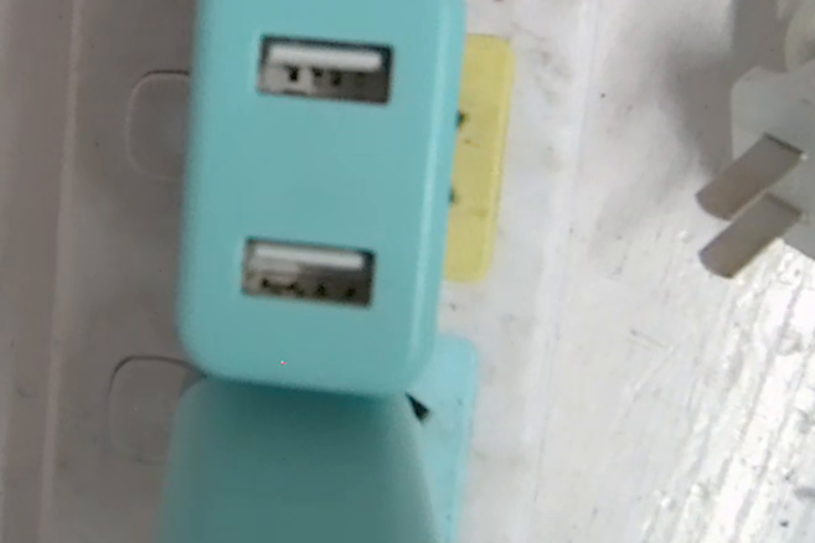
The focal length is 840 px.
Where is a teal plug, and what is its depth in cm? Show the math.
Position in the image: (325, 72)
Endpoints: (188, 155), (450, 177)
Apparent size = sqrt((450 - 188)^2 + (177 - 155)^2) = 263 px
Real size: about 2.5 cm
Depth = focal length * real size / apparent size = 840 * 2.5 / 263 = 8.0 cm
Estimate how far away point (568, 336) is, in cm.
15.4
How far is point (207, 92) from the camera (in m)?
0.079
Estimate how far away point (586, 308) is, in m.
0.153
